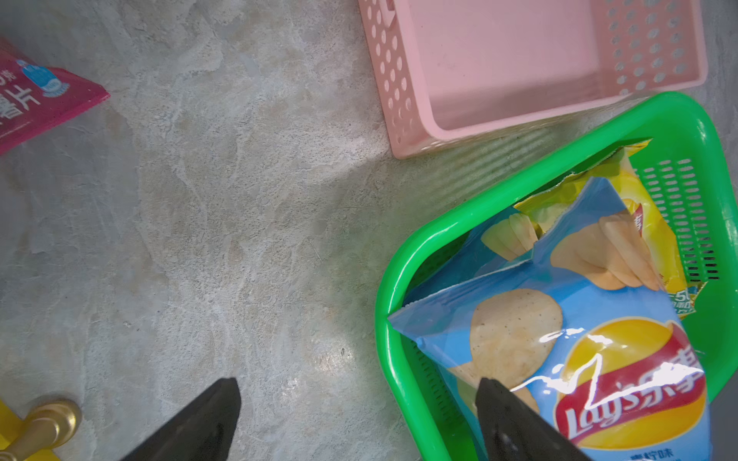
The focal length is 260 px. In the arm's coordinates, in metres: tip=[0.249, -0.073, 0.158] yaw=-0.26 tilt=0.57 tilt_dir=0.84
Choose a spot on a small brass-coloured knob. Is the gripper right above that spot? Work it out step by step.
Small brass-coloured knob: pixel (62, 420)
Spot straight below the gripper: (315, 303)
Error right in the picture: about -0.176 m
Error up in the picture: about -0.065 m
Picture right, in the arm's axes = (cos(yaw), sin(yaw)) = (cos(-0.26), sin(-0.26)) = (0.966, -0.257)
Picture up, in the arm's axes = (-sin(yaw), cos(yaw)) = (0.257, 0.966)
Move = error right * picture right + error up * picture up = -0.176 * (0.966, -0.257) + (-0.065) * (0.257, 0.966) = (-0.187, -0.018) m
New position = tip + move = (0.249, -0.073) + (-0.187, -0.018) = (0.062, -0.091) m
Length of the move = sqrt((-0.187)^2 + (-0.018)^2) = 0.188 m
Lined up (within 0.02 m)? 0.188 >= 0.02, so no
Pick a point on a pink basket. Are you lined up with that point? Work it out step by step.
Pink basket: pixel (485, 68)
Spot straight below the gripper: (315, 303)
Error right in the picture: about 0.180 m
Error up in the picture: about 0.229 m
Picture right, in the arm's axes = (cos(yaw), sin(yaw)) = (cos(-0.26), sin(-0.26)) = (0.966, -0.257)
Picture up, in the arm's axes = (-sin(yaw), cos(yaw)) = (0.257, 0.966)
Move = error right * picture right + error up * picture up = 0.180 * (0.966, -0.257) + 0.229 * (0.257, 0.966) = (0.233, 0.175) m
New position = tip + move = (0.249, -0.073) + (0.233, 0.175) = (0.482, 0.102) m
Length of the move = sqrt(0.233^2 + 0.175^2) = 0.291 m
Lined up (within 0.02 m)? 0.291 >= 0.02, so no
